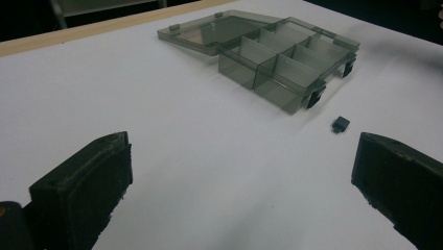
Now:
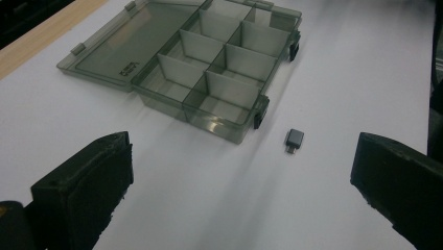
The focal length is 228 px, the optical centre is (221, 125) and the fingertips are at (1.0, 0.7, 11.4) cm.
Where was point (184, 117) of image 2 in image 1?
[251, 84]
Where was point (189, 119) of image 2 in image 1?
[255, 86]
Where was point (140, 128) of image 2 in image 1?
[208, 86]
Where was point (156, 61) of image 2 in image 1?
[239, 41]
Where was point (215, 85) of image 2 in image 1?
[281, 69]
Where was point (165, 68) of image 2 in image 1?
[243, 48]
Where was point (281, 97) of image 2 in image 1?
[331, 97]
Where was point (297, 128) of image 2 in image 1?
[344, 117]
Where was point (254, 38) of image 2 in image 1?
[318, 48]
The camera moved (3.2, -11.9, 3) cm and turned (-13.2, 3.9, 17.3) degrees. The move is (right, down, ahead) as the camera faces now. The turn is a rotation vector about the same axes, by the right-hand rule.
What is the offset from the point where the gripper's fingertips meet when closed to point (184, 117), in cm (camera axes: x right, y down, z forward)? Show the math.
In image 1: (251, 84)
Lens distortion: small
With the camera's turn undone = (251, 84) rotated by (13.2, -3.9, -17.3) degrees = (214, 22)
Shift in y = 22 - 117 = -95 px
Pixels from centre = 22 - 125 = -103 px
Depth = (focal length * move down - pixels from centre * move ahead) / shift = (228 * (-11.9) - (-103) * 3) / (-95) = (-2713.2 - (-309)) / (-95) = -2404.2 / (-95) = 25.3 cm
Right of the camera = (x - centre x) * depth / focal length = (184 - 221) * 25.3 / 228 = -4.1 cm
Down from the camera = (y - centre y) * depth / focal length = (117 - 125) * 25.3 / 228 = -0.9 cm
From the fingertips = (right, down, depth) - fingertips = (-4.1, -0.9, 25.3) - (1.0, 0.7, 11.4) = (-5.1, -1.6, 13.9) cm
Between the fingers? no
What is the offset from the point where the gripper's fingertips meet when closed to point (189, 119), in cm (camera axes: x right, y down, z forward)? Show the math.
In image 1: (255, 86)
Lens distortion: small
With the camera's turn undone = (255, 86) rotated by (13.2, -3.9, -17.3) degrees = (219, 23)
Shift in y = 23 - 119 = -96 px
Pixels from centre = 23 - 125 = -102 px
Depth = (focal length * move down - pixels from centre * move ahead) / shift = (228 * (-11.9) - (-102) * 3) / (-96) = (-2713.2 - (-306)) / (-96) = -2407.2 / (-96) = 25.1 cm
Right of the camera = (x - centre x) * depth / focal length = (189 - 221) * 25.1 / 228 = -3.5 cm
Down from the camera = (y - centre y) * depth / focal length = (119 - 125) * 25.1 / 228 = -0.7 cm
From the fingertips = (right, down, depth) - fingertips = (-3.5, -0.7, 25.1) - (1.0, 0.7, 11.4) = (-4.5, -1.4, 13.7) cm
Between the fingers? no
